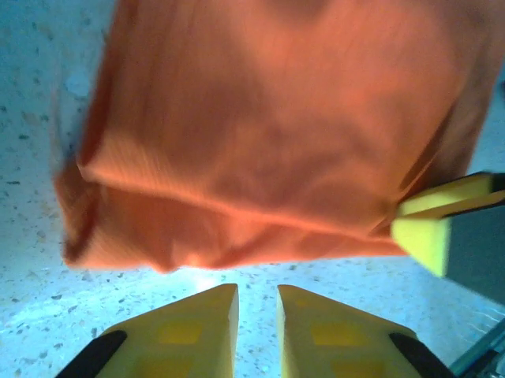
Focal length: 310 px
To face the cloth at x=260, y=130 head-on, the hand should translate 0.1 cm right and 3.1 cm up.
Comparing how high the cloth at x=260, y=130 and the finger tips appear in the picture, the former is higher.
